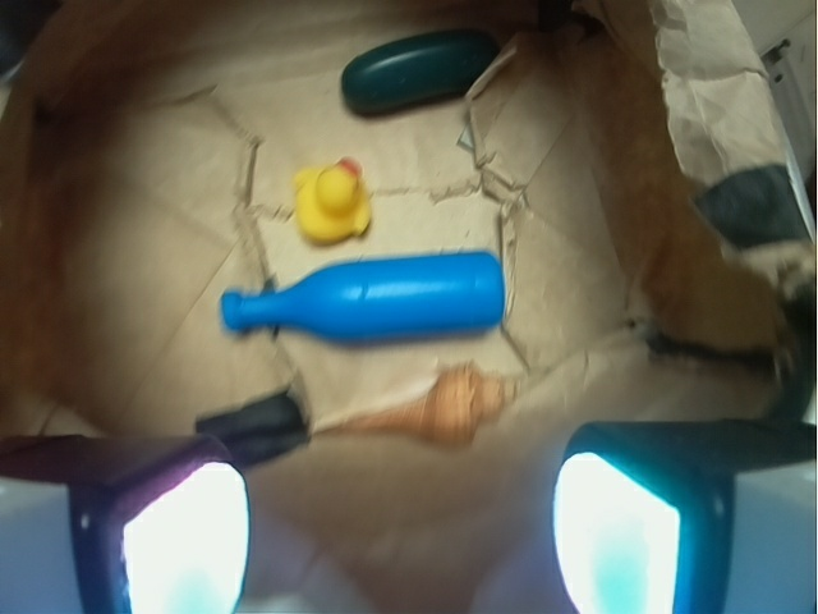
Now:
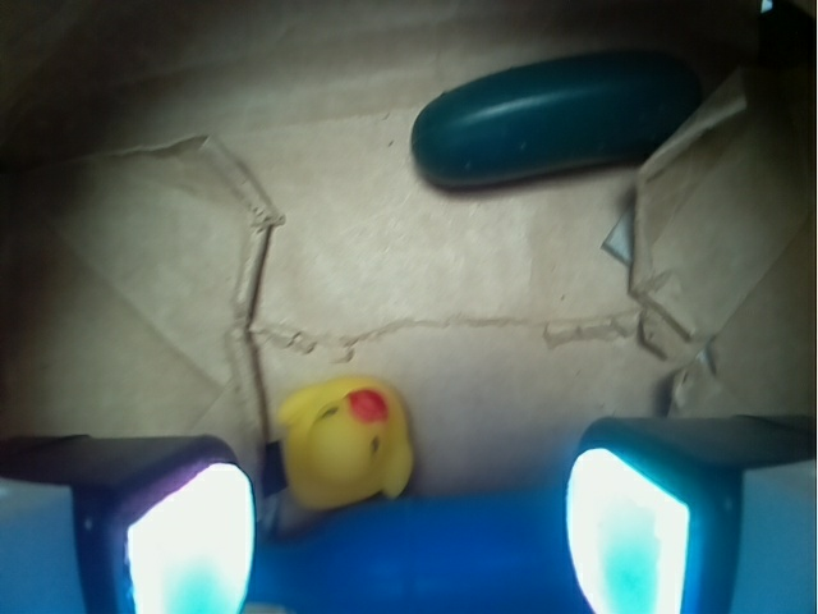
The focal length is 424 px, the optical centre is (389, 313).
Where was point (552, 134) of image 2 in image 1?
[420, 78]
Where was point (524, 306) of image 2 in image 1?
[416, 179]
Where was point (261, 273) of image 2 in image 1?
[253, 173]
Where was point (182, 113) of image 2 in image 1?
[188, 78]
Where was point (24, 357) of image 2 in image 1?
[76, 250]
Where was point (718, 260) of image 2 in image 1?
[523, 144]
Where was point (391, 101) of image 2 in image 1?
[326, 66]
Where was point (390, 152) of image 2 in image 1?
[327, 97]
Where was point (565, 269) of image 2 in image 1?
[437, 156]
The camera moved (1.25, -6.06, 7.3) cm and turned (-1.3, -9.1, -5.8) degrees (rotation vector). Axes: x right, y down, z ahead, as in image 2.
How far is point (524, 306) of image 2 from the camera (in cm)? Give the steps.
Match in image 1: (416, 179)
Lens distortion: small
With the camera's turn undone = (416, 179) rotated by (1.3, 9.1, 5.8) degrees = (500, 172)
Parallax in y = 172 − 306 = -134 px
Pixels from centre = 172 − 313 = -141 px
Depth = (focal length × move down − pixels from centre × move ahead) / parallax = (424 × (-6.06) − (-141) × 7.3) / (-134) = (-2569.44 − (-1029.3)) / (-134) = -1540.14 / (-134) = 11.5 cm
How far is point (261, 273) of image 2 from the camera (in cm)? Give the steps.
Match in image 1: (253, 173)
Lens distortion: small
With the camera's turn undone = (253, 173) rotated by (1.3, 9.1, 5.8) degrees = (338, 158)
Parallax in y = 158 − 273 = -115 px
Pixels from centre = 158 − 313 = -155 px
Depth = (focal length × move down − pixels from centre × move ahead) / parallax = (424 × (-6.06) − (-155) × 7.3) / (-115) = (-2569.44 − (-1131.5)) / (-115) = -1437.94 / (-115) = 12.5 cm
